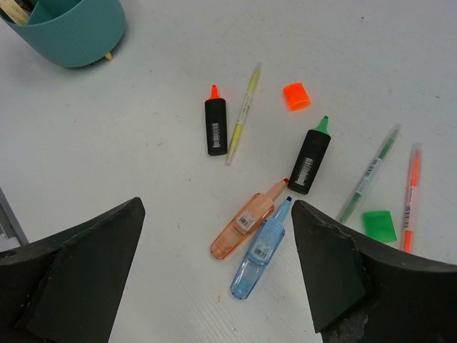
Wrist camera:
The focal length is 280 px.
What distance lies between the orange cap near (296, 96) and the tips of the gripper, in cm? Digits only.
24.4

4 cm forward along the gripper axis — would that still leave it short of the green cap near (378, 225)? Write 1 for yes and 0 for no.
1

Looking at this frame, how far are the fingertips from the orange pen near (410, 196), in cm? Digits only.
24.0

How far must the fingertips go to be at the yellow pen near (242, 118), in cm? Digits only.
22.1

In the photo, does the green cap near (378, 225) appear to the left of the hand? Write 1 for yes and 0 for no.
0

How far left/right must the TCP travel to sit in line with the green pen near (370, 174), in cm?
16.3 to the right

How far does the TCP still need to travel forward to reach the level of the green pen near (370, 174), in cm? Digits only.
11.5

